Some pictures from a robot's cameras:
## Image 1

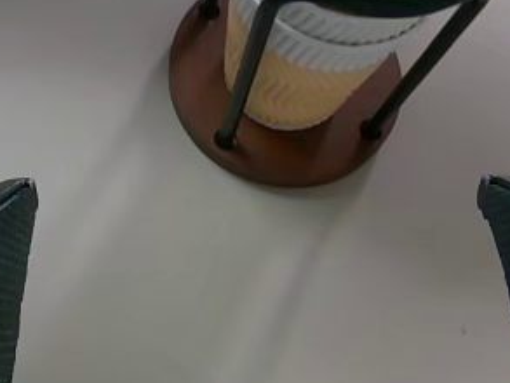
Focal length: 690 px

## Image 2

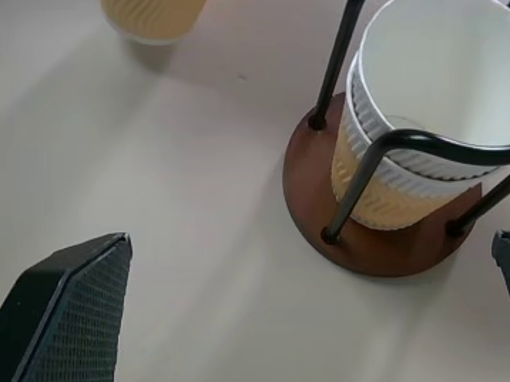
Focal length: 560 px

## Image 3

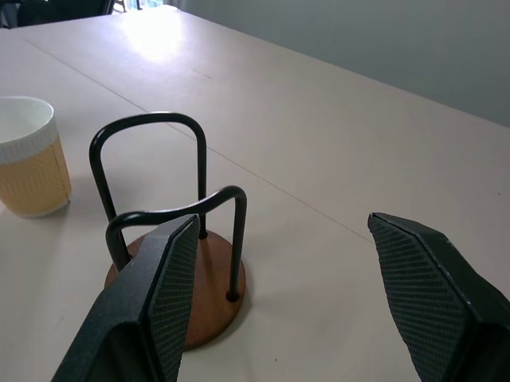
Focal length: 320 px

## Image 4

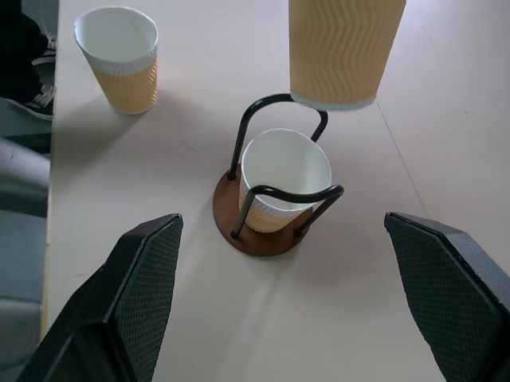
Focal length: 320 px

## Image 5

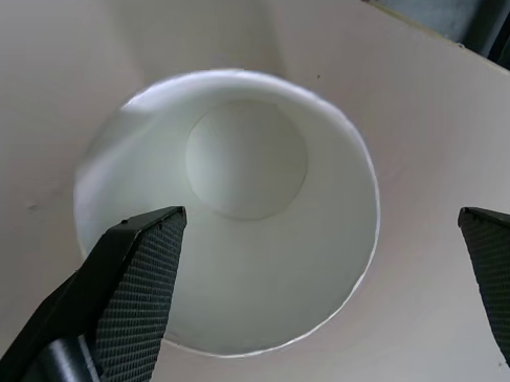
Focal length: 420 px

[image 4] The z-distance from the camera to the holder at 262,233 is 31 cm.
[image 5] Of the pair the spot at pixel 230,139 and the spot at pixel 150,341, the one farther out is the spot at pixel 230,139.
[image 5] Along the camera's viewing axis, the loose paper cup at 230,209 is 18 cm out.
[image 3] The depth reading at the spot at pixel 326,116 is 48 cm.
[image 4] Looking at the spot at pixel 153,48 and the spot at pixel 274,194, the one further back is the spot at pixel 153,48.
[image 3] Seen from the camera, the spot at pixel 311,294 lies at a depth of 25 cm.
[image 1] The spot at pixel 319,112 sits 27 cm from the camera.
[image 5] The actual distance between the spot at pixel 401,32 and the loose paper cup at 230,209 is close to 11 cm.
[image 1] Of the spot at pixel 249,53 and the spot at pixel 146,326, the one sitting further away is the spot at pixel 146,326.
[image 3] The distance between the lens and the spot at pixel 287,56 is 69 cm.
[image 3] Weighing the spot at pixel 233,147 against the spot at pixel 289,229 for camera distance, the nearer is the spot at pixel 289,229.
